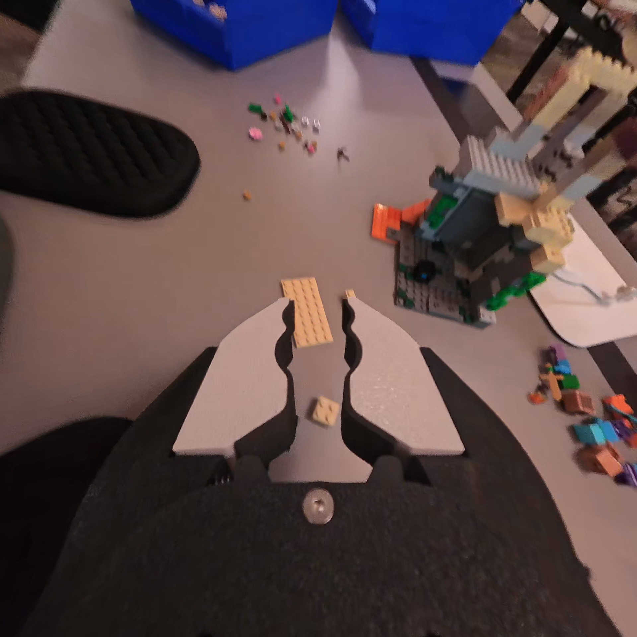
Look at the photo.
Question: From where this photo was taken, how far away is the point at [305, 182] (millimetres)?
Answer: 311 mm

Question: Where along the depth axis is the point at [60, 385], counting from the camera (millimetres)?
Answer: 176 mm

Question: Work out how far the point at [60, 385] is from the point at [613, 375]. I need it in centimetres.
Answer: 49.2 cm

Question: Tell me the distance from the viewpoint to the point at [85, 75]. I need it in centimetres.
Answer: 30.8 cm

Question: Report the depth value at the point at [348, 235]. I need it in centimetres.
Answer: 29.0 cm

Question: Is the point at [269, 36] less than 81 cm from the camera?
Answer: Yes

